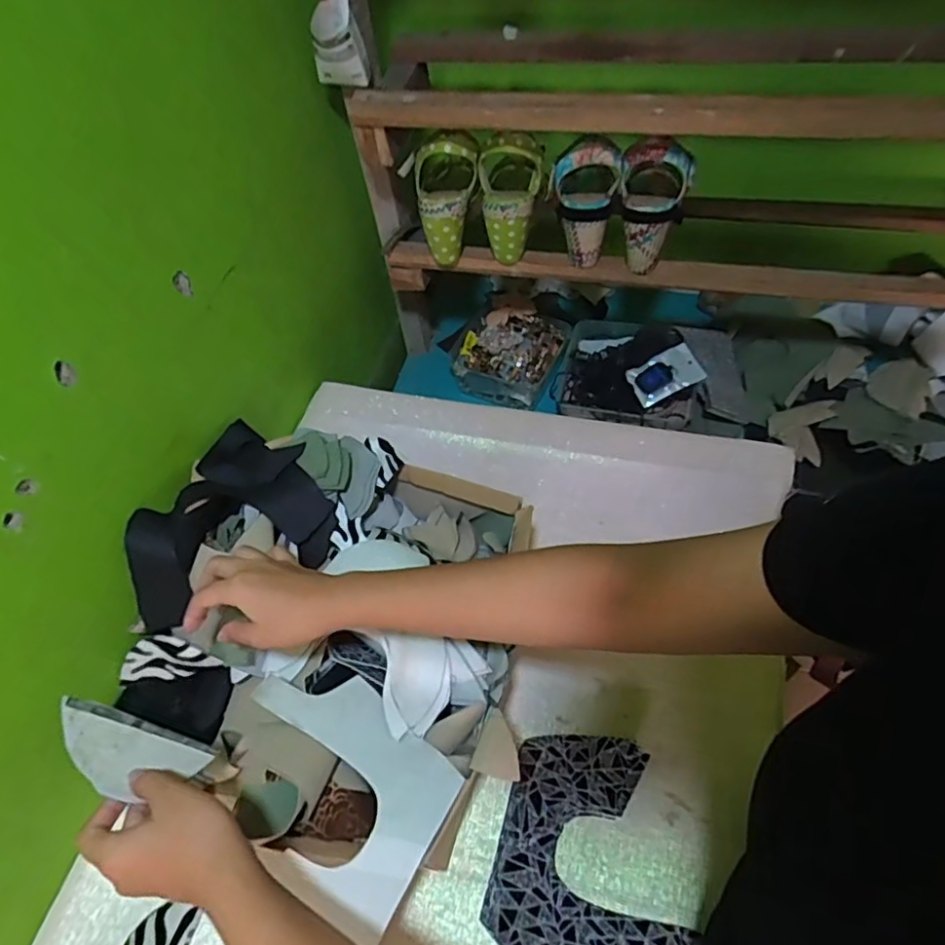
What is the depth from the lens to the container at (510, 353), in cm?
98.9
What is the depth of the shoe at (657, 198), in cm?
72.5
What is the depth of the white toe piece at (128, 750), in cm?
42.8
